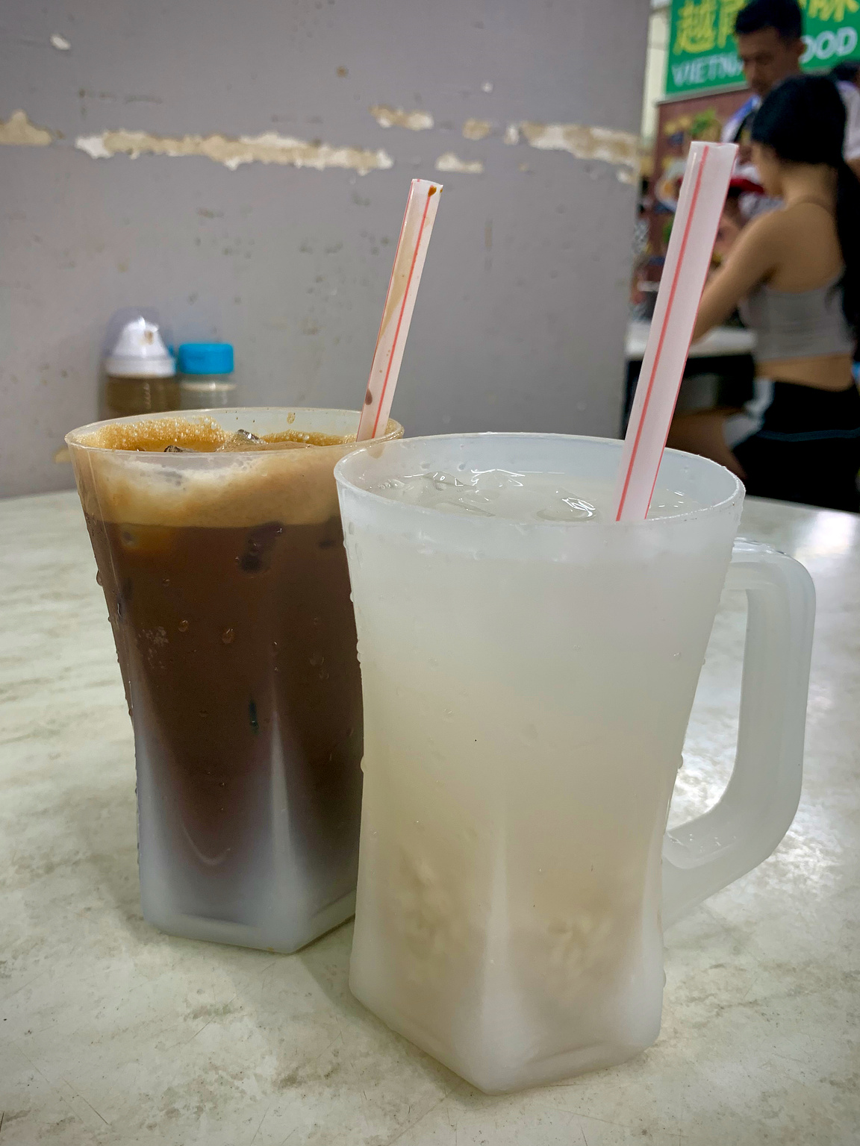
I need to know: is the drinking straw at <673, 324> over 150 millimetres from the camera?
yes

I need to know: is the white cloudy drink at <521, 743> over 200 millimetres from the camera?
yes

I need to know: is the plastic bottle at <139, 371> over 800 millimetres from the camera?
yes

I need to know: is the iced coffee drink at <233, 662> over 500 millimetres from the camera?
no

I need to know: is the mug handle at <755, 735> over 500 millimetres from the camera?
no

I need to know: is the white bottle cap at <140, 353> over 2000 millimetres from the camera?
no

